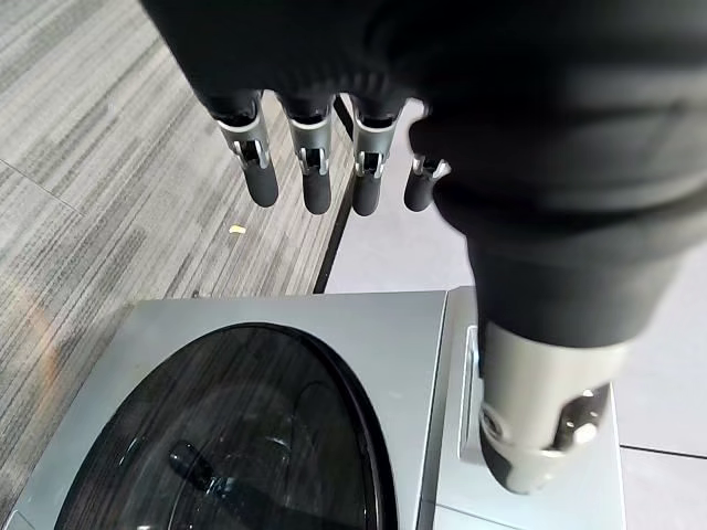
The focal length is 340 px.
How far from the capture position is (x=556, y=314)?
63 mm

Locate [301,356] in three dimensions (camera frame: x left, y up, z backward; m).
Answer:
(0.073, -0.086, -0.408)

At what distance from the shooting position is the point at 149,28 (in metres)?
0.75

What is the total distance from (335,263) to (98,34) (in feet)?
2.71

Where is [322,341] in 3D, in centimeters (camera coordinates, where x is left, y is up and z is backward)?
(5.0, -7.2, -42.3)

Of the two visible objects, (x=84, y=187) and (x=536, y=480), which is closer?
(x=536, y=480)

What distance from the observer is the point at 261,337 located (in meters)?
0.45

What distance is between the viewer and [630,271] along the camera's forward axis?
5.5cm

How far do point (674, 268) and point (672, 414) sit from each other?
0.86 meters

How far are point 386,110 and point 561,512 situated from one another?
0.30 m

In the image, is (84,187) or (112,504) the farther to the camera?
(84,187)

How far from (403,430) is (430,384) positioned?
0.05 metres

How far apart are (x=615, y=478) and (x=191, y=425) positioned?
442mm

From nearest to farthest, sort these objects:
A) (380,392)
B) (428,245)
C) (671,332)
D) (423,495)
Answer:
1. (423,495)
2. (380,392)
3. (671,332)
4. (428,245)

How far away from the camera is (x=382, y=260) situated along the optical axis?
1.17 meters

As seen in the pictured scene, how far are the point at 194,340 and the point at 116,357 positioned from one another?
0.735ft

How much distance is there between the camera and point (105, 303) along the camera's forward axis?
659 mm

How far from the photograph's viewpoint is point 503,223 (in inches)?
2.30

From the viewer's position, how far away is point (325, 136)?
0.452 ft

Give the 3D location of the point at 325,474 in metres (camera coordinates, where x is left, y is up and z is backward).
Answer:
(0.035, -0.184, -0.330)

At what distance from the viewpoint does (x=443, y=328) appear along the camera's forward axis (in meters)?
0.37

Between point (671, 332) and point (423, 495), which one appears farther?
point (671, 332)

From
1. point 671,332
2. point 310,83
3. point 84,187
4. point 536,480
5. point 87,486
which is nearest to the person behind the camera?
point 310,83
